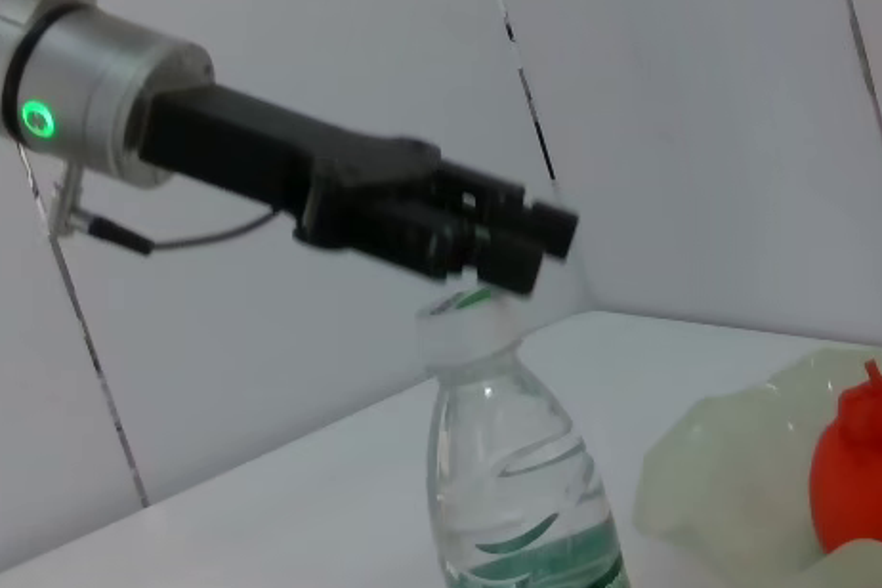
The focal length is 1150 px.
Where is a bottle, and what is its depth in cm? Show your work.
Position in the image: (524, 529)
Edges: (428, 483), (582, 445)
Span in the image = sqrt((582 - 428)**2 + (483 - 445)**2) = 159 px
Actual span ~ 5.3 cm
Distance from the camera = focal length * actual span / span in the image = 1150 * 5.3 / 159 = 38.3 cm
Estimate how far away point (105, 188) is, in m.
0.869
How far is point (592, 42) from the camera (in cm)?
92.8
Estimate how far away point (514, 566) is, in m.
0.371
